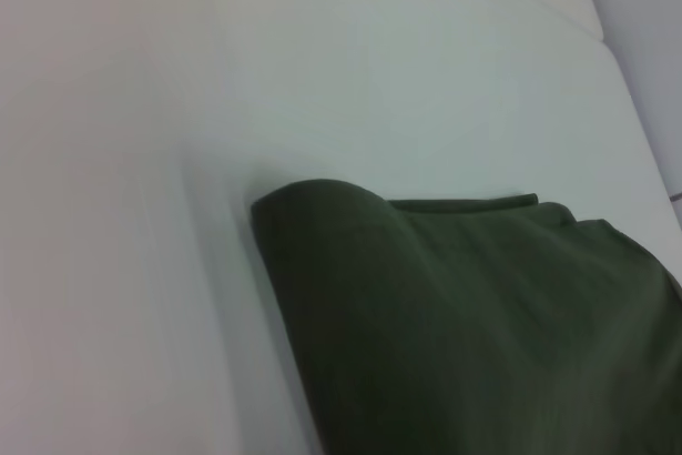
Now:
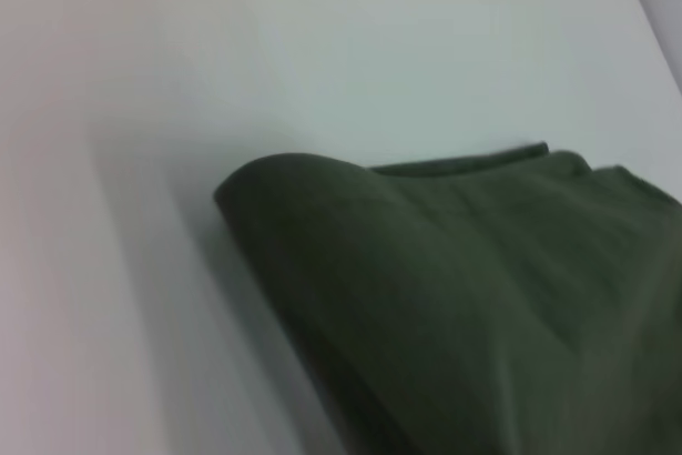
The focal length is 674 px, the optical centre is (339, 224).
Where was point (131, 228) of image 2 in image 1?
[191, 235]
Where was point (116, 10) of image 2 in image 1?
[187, 48]
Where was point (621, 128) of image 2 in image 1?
[599, 187]
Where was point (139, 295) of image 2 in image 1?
[195, 293]
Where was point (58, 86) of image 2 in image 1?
[140, 109]
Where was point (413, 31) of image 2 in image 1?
[425, 85]
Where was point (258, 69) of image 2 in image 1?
[297, 107]
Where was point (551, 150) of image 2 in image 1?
[540, 201]
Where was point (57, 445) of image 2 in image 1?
[128, 413]
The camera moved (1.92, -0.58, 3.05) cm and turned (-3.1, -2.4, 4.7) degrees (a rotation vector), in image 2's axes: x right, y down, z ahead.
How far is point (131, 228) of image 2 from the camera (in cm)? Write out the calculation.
In image 1: (191, 235)
Lens distortion: small
Without the rotation = (191, 235) rotated by (3.1, 2.4, -4.7) degrees = (220, 209)
Disparity in x = 220 - 131 = 89 px
Pixels from centre = 220 - 339 = -119 px
Depth = (focal length × move right - pixels from centre × move ahead) / disparity = (674 × 1.92 - (-119) × 3.05) / 89 = (1294.08 - (-362.95)) / 89 = 1657.03 / 89 = 18.6 cm
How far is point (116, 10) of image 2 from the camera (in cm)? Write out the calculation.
In image 1: (187, 48)
Lens distortion: small
Without the rotation = (187, 48) rotated by (3.1, 2.4, -4.7) degrees = (199, 22)
Disparity in x = 199 - 116 = 83 px
Pixels from centre = 199 - 339 = -140 px
Depth = (focal length × move right - pixels from centre × move ahead) / disparity = (674 × 1.92 - (-140) × 3.05) / 83 = (1294.08 - (-427)) / 83 = 1721.08 / 83 = 20.7 cm
